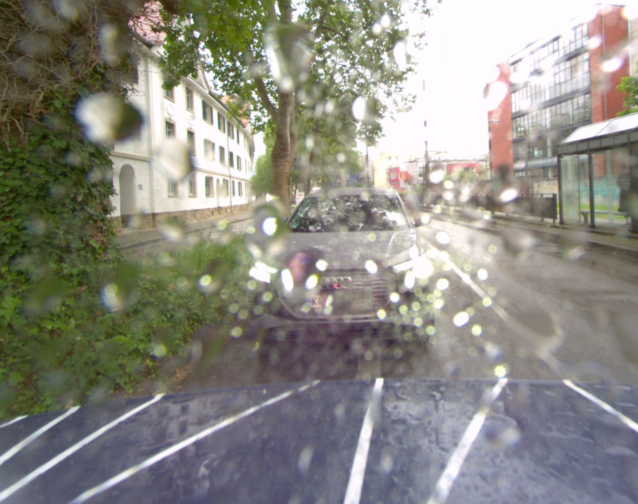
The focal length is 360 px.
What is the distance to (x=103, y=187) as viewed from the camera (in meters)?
4.01

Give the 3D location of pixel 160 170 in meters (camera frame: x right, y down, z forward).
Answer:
(-8.77, -4.76, 22.07)

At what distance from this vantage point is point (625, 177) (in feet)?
26.6

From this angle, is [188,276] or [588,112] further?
[588,112]

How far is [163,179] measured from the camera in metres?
22.5

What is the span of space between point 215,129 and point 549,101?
3393 cm

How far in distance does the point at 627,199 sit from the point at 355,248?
948 cm

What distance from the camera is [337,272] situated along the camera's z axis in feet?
11.1

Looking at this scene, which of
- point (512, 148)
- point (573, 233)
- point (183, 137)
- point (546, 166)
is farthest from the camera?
point (512, 148)

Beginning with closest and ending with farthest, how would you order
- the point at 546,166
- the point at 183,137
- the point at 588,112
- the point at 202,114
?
the point at 183,137, the point at 202,114, the point at 588,112, the point at 546,166

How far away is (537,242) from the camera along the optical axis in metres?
9.95

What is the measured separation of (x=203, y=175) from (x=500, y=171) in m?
36.6

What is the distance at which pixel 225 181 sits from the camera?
117 ft

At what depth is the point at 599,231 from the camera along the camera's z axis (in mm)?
9108

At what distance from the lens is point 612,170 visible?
8262 millimetres

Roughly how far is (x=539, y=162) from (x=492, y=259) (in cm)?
3669

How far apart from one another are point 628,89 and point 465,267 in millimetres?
27673

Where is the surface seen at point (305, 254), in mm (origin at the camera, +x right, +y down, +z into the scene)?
(-103, 13, 3786)

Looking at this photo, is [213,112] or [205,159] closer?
[205,159]

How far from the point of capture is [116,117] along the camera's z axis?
3.95m

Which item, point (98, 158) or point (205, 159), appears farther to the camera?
point (205, 159)

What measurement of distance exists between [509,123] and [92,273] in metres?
48.3

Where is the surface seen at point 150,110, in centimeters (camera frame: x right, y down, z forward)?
(-905, -786, 2090)
